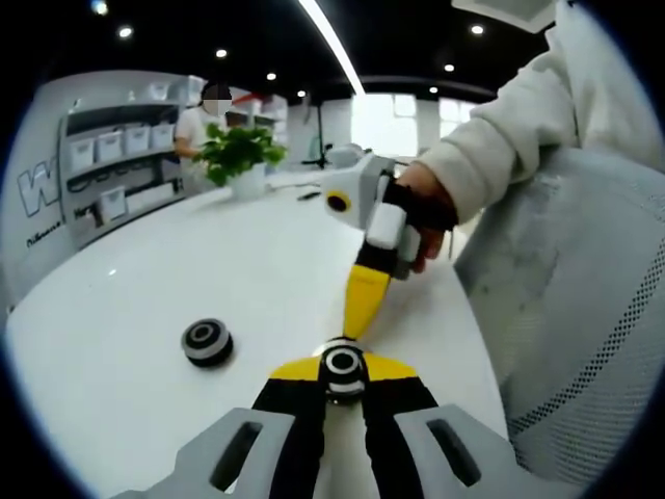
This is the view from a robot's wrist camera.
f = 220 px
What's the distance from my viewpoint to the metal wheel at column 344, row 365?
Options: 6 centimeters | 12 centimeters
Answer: 12 centimeters
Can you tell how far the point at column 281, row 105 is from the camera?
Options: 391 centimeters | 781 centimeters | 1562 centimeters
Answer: 391 centimeters
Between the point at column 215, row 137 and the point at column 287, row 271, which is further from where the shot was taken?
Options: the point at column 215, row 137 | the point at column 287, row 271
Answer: the point at column 215, row 137
